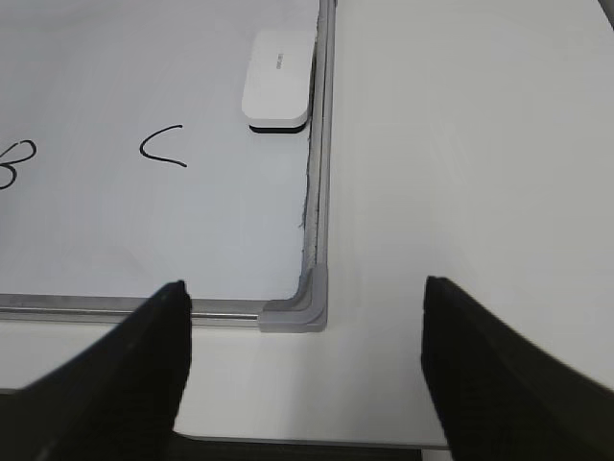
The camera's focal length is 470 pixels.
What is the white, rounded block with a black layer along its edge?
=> A whiteboard eraser
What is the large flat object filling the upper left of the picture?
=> It is a whiteboard with a grey frame.
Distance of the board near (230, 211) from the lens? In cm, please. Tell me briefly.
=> Close to 40.1 centimeters.
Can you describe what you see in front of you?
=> I see a whiteboard with a metal frame and a grey corner piece lying on a white surface. A white eraser with a black layer rests on the board near its right edge, and there are some black curved marks to its left. My two dark gripper fingers show at the bottom of the view.
